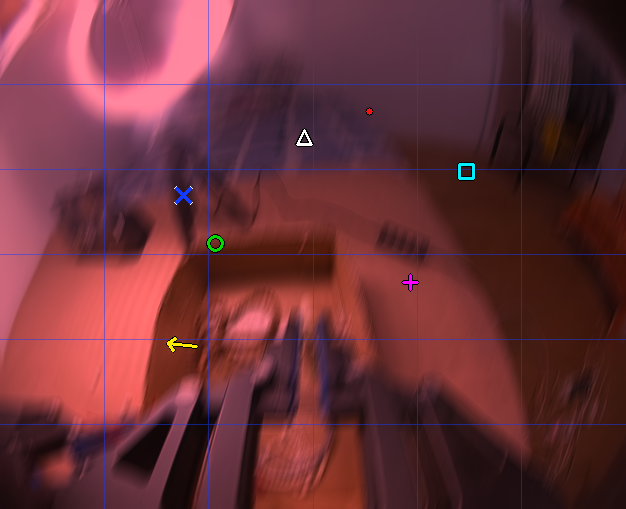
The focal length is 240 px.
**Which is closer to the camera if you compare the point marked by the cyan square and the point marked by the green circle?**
point marked by the green circle

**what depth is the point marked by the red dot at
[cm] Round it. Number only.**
130

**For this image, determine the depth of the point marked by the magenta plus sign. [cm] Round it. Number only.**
27

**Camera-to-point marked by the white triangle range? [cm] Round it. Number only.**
66

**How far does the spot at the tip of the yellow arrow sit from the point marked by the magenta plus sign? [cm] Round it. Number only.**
27

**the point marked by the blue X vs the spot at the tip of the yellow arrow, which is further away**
point marked by the blue X

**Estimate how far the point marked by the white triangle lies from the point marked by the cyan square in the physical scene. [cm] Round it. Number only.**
110

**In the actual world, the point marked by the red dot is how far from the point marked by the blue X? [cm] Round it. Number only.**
146

